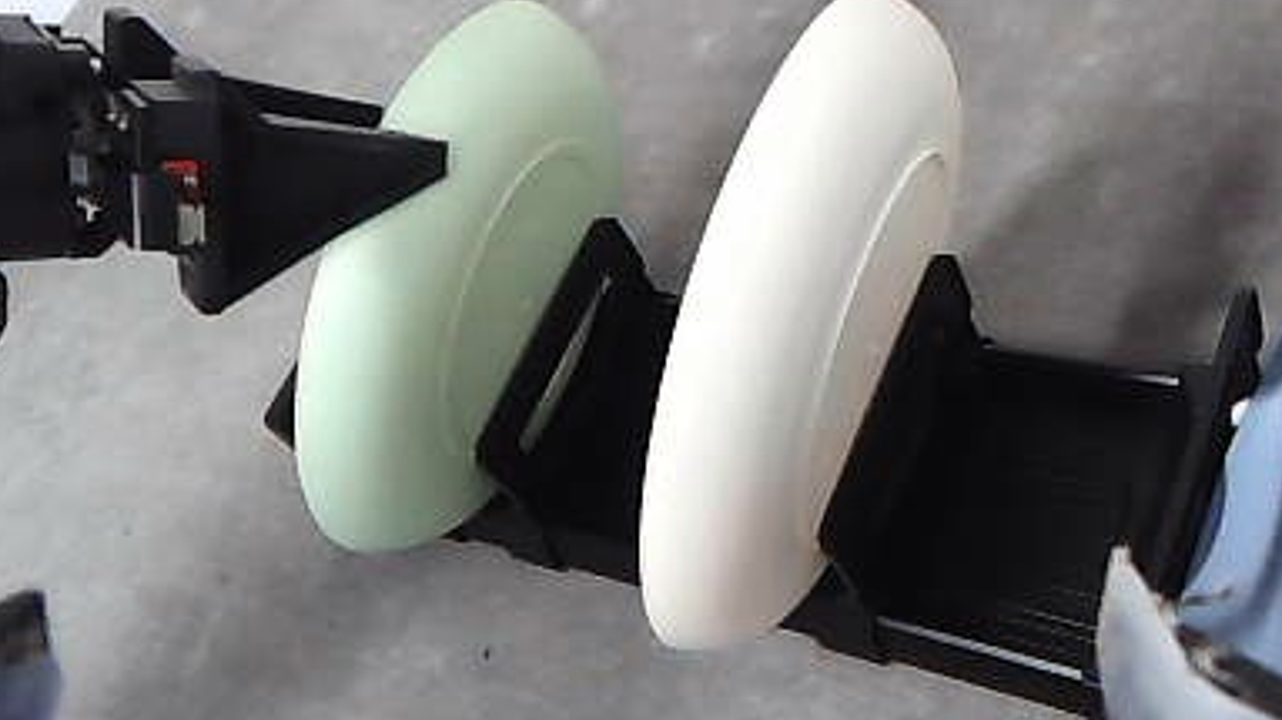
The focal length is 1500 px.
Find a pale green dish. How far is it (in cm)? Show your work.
Pixel: (430, 296)
Edge pixels: (335, 537), (561, 25)
Apparent span = sqrt((561 - 335)^2 + (537 - 25)^2) = 560 px
Actual span ≈ 18.0 cm
Depth = focal length * actual span / apparent span = 1500 * 18.0 / 560 = 48.2 cm
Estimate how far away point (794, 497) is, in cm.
39.8
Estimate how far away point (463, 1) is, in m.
0.806
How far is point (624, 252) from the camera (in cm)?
56.9
